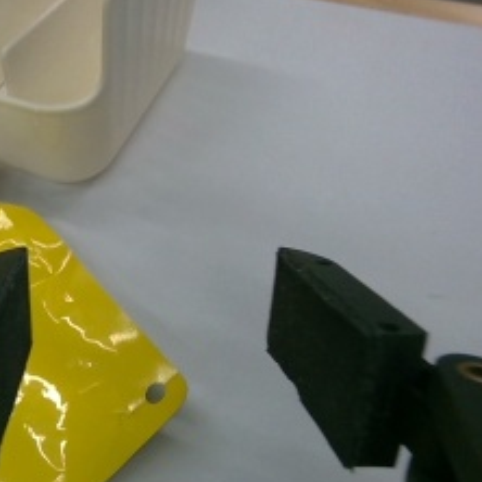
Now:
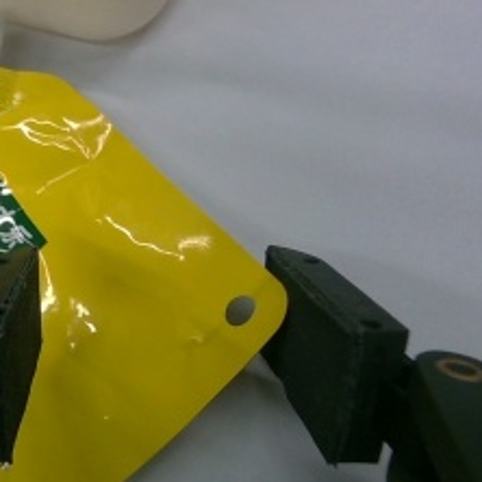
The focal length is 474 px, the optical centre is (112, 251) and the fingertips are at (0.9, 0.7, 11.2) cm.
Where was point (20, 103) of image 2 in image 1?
[1, 227]
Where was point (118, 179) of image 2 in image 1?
[74, 290]
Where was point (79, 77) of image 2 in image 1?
[46, 208]
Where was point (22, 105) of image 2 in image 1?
[3, 229]
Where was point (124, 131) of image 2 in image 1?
[80, 254]
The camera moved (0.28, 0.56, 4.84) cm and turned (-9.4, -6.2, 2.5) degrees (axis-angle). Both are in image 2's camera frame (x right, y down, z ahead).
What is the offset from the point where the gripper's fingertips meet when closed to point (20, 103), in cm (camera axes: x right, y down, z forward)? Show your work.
In image 1: (1, 227)
Lens distortion: small
With the camera's turn undone = (1, 227) rotated by (9.4, 6.2, -2.5) degrees = (50, 153)
Disparity in y = 153 − 103 = 50 px
Pixels from centre = 153 − 251 = -98 px
Depth = (focal length × move down − pixels from centre × move ahead) ÷ disparity = (474 × 0.56 − (-98) × 4.84) ÷ 50 = (265.44 − (-474.32)) ÷ 50 = 739.76 ÷ 50 = 14.8 cm
Right of the camera = (x − centre x) × depth ÷ focal length = (20 − 112) × 14.8 ÷ 474 = -2.9 cm
Down from the camera = (y − centre y) × depth ÷ focal length = (103 − 251) × 14.8 ÷ 474 = -4.6 cm
From the fingertips = (right, down, depth) − fingertips = (-2.9, -4.6, 14.8) − (0.9, 0.7, 11.2) = (-3.8, -5.3, 3.6) cm
Between the fingers? no
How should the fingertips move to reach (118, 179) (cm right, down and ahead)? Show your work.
In image 1: (74, 290)
Lens distortion: small
With the camera's turn undone = (74, 290) rotated by (9.4, 6.2, -2.5) degrees = (126, 213)
Disparity in y = 213 − 179 = 34 px
Pixels from centre = 213 − 251 = -38 px
Depth = (focal length × move down − pixels from centre × move ahead) ÷ disparity = (474 × 0.56 − (-38) × 4.84) ÷ 34 = (265.44 − (-183.92)) ÷ 34 = 449.36 ÷ 34 = 13.2 cm
Right of the camera = (x − centre x) × depth ÷ focal length = (118 − 112) × 13.2 ÷ 474 = 0.2 cm
Down from the camera = (y − centre y) × depth ÷ focal length = (179 − 251) × 13.2 ÷ 474 = -2.0 cm
From the fingertips = (right, down, depth) − fingertips = (0.2, -2.0, 13.2) − (0.9, 0.7, 11.2) = (-0.7, -2.7, 2.0) cm
Between the fingers? no
